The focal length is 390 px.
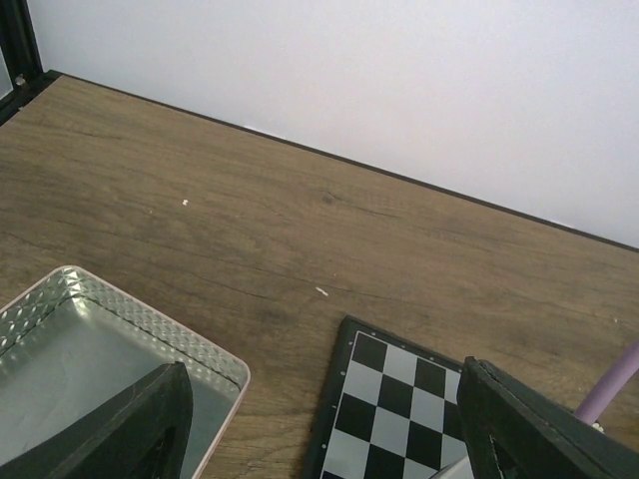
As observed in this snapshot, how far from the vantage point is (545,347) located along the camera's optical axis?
46.3cm

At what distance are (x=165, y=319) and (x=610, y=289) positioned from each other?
2.026 feet

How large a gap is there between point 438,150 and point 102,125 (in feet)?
1.511

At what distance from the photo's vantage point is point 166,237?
15.78 inches

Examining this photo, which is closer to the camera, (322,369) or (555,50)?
(322,369)

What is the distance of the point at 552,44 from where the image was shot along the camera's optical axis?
0.472 metres

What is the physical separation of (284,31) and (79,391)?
440 mm

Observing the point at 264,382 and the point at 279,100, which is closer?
the point at 264,382

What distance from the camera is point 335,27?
0.474 meters

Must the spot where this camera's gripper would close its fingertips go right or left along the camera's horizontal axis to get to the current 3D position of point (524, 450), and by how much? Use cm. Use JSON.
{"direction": "right", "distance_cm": 3.3}

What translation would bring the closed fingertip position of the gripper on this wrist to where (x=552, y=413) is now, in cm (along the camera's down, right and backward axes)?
(-0.6, 3.8, 3.1)

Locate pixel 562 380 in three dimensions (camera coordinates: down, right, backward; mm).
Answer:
(156, 271, -438)

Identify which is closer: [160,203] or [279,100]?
[160,203]

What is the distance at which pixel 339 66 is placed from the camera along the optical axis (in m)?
0.508

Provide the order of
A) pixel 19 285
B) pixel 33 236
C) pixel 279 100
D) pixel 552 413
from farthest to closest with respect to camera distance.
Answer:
pixel 279 100 > pixel 33 236 > pixel 19 285 > pixel 552 413

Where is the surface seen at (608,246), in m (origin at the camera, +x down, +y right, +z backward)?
(0.007, 0.480, -0.651)

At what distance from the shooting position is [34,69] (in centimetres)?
52.3

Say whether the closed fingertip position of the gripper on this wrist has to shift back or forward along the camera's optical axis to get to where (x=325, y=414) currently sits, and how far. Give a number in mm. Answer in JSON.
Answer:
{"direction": "forward", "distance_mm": 224}

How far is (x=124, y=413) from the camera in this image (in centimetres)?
6.7

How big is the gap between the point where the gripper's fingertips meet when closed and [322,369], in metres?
0.278

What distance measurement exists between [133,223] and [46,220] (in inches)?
2.99

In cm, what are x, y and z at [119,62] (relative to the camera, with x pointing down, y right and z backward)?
(-24.4, -27.6, -52.2)

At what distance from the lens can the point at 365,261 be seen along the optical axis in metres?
0.464

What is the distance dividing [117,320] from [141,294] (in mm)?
33

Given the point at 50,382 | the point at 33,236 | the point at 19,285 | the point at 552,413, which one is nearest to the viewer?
the point at 552,413

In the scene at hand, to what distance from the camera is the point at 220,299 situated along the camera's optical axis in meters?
0.374

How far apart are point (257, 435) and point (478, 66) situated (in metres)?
0.492
